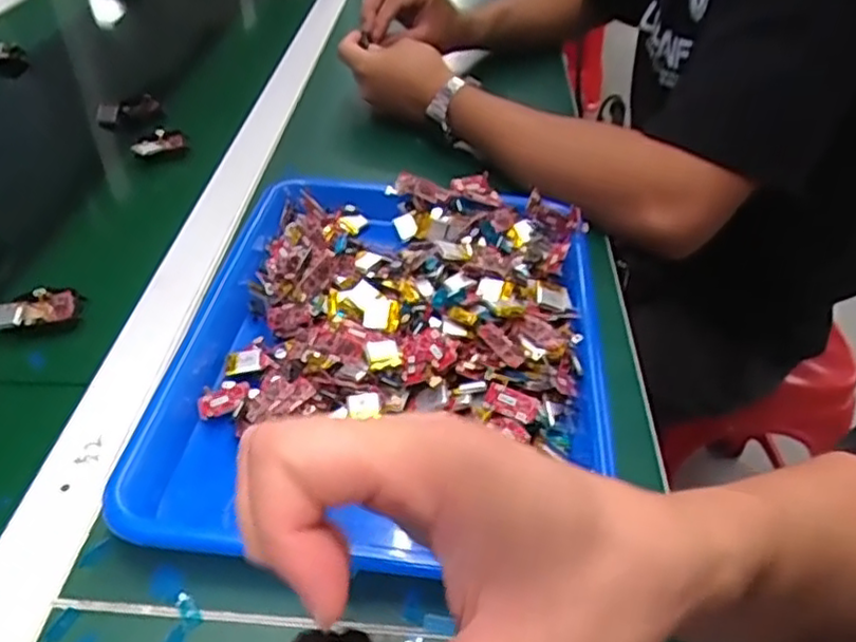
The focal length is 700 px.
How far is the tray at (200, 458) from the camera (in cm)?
45.9
